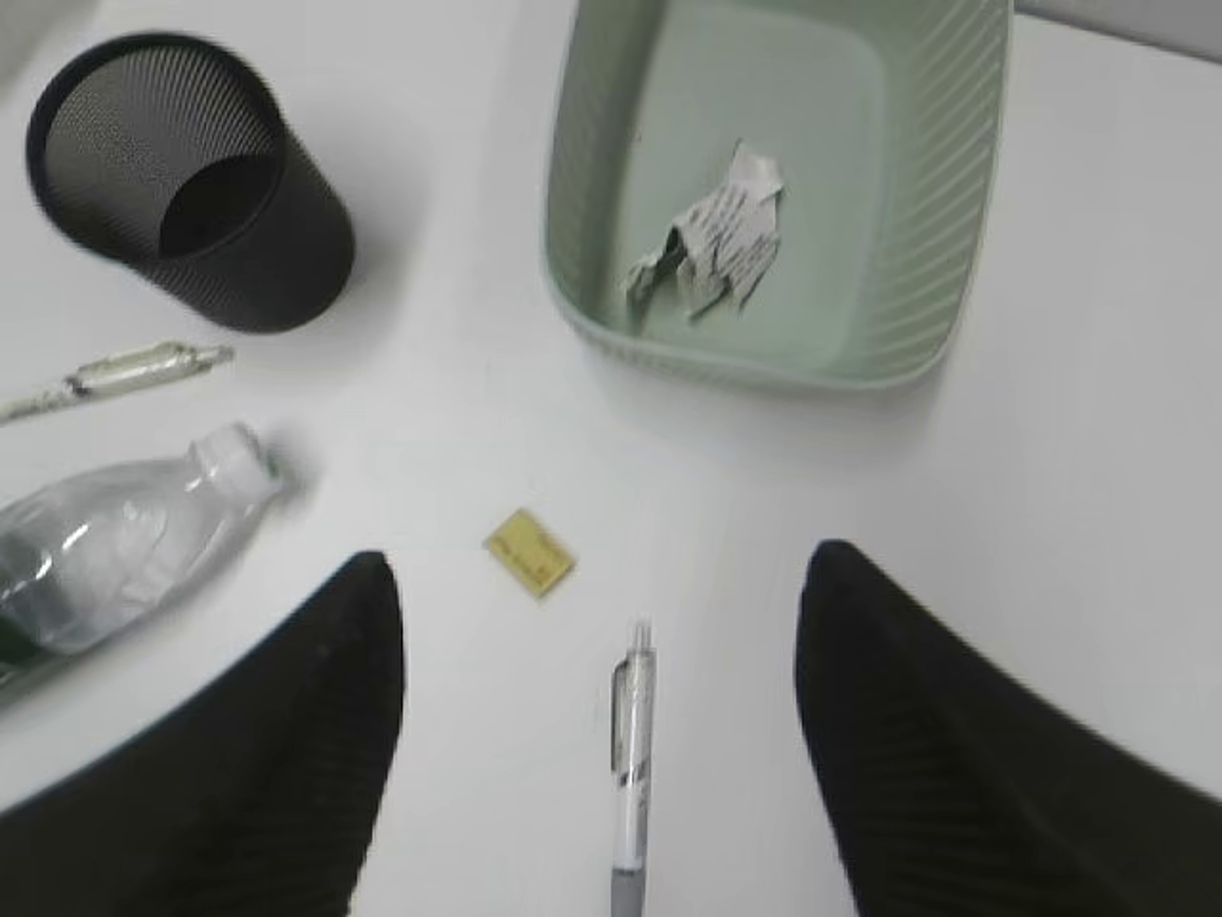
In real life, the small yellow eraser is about 3.2 centimeters long.
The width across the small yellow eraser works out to 2.1 centimeters.
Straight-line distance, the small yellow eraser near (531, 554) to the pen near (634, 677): 6.3 centimeters.
